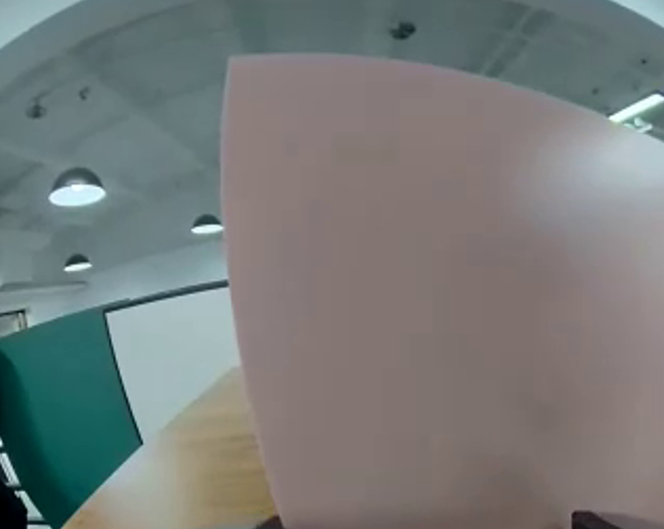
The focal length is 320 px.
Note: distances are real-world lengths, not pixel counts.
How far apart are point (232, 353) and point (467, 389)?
33.30 inches

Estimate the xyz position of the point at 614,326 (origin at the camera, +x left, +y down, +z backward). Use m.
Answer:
(-0.097, 0.016, -0.081)

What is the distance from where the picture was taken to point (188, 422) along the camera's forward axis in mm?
470

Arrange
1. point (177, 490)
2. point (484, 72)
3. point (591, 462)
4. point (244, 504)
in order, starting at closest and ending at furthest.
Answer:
point (591, 462) < point (244, 504) < point (177, 490) < point (484, 72)

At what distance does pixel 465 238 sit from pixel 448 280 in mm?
15

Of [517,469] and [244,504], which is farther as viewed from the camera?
[244,504]

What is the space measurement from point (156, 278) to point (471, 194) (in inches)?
271.21

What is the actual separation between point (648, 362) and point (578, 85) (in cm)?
485.7

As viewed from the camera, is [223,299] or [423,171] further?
[223,299]

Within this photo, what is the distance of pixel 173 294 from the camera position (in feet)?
2.855

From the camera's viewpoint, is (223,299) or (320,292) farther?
(223,299)

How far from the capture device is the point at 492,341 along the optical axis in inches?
3.45

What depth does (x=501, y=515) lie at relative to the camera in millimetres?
73

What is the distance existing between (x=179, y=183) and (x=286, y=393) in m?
6.514

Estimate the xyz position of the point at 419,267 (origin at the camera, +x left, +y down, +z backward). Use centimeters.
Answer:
(-2.5, 0.0, -9.1)

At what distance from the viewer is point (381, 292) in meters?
0.089

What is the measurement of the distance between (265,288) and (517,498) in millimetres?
107

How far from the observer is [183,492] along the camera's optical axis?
0.272 metres

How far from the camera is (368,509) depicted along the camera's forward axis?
3.05 inches

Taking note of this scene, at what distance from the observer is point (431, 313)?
89 millimetres

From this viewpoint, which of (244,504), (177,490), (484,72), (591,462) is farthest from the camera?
(484,72)

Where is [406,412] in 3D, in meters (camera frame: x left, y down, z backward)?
(-0.020, 0.043, -0.084)

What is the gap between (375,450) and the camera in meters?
0.082
